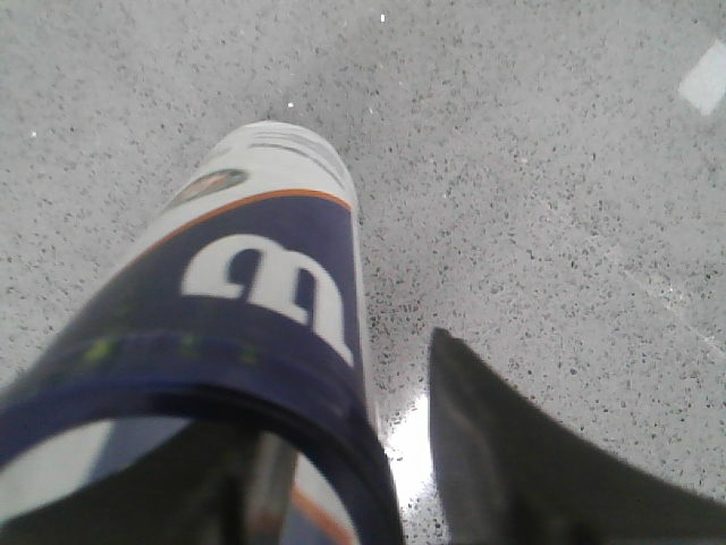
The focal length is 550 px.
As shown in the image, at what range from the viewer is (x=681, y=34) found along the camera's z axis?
0.339 m

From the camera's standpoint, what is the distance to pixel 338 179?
221 millimetres

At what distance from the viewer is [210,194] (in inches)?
5.72

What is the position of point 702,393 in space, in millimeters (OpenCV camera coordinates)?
(180, 78, 299)

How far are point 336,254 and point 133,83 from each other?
0.732ft

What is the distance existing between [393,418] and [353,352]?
0.182 metres

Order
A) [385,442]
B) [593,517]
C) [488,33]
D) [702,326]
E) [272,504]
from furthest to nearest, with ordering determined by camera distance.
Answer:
[488,33], [702,326], [385,442], [272,504], [593,517]

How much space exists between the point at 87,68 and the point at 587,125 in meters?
0.281

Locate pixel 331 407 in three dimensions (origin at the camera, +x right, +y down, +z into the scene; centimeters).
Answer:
(-0.6, 2.8, 9.8)

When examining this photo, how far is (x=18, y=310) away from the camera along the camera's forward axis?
0.919 ft

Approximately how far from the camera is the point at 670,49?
33.7cm

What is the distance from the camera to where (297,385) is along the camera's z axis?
9.5 cm

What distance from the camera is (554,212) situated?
1.022 feet

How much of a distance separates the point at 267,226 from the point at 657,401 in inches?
10.14

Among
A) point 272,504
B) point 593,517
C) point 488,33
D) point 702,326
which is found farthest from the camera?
point 488,33

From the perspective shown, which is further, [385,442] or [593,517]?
[385,442]

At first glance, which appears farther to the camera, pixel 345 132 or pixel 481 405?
pixel 345 132

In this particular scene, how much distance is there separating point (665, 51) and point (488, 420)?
0.328m

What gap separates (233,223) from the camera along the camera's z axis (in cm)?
12.9

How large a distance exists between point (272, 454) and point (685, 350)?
283mm

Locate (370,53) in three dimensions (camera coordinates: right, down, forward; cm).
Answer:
(0.4, -11.1, 32.1)

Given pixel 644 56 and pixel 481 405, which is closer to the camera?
pixel 481 405

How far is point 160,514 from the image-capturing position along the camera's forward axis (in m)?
0.065
